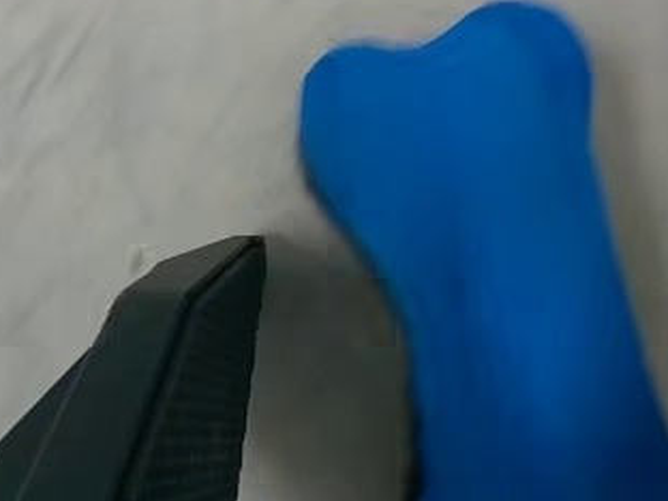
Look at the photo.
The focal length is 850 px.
Query: How far is the surface at (78, 183) from the spot at (491, 326) (cm)? Roughly is fine.
Result: 6 centimeters
Query: How far does the camera sit from the spot at (491, 326) (cm)? Roughly is fine.
Result: 10 centimeters
Query: Give the depth of the surface at (161, 84) relative to the camera. Use cm. Roughly is fine.
Result: 11 centimeters
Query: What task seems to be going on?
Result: Reaching for a blue object
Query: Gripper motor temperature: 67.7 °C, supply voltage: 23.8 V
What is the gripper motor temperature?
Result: 67.7 °C
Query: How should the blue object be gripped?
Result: Close the gripper gently around its narrower middle, below the lobed end.
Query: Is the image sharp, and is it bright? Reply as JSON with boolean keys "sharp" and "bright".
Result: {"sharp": false, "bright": false}
Query: How far is it from the surface at (478, 484) over to the surface at (161, 84) (cm)? Roughly is fine.
Result: 7 centimeters
